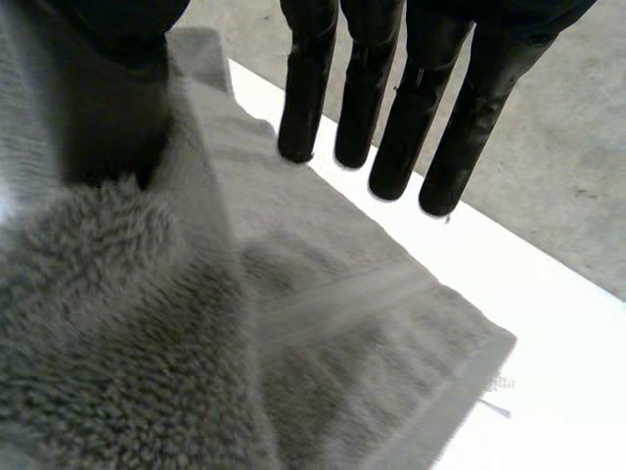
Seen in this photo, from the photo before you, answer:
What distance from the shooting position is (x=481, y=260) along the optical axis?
0.517 m

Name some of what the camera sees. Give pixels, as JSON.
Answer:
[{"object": "plain woven band", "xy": [333, 299]}]

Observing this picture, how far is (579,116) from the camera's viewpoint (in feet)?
1.849

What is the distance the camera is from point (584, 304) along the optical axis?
53.4cm

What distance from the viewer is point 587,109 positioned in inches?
21.96

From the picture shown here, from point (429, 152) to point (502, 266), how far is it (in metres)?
0.238

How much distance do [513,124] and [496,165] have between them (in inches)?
2.65

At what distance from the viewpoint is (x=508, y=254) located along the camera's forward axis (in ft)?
1.872

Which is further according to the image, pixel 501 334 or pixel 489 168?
pixel 489 168

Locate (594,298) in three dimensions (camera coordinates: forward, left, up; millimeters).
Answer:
(565, -422, -98)

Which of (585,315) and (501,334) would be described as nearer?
(501,334)

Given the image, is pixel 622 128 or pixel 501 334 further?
pixel 622 128

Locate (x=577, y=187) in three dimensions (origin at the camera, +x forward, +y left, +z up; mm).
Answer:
(589, -413, 68)

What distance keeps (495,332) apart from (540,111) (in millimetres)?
448

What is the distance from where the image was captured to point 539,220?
0.623 metres

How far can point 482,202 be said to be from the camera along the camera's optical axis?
651 mm

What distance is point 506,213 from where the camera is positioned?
0.641 m

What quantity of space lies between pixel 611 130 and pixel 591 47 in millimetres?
121
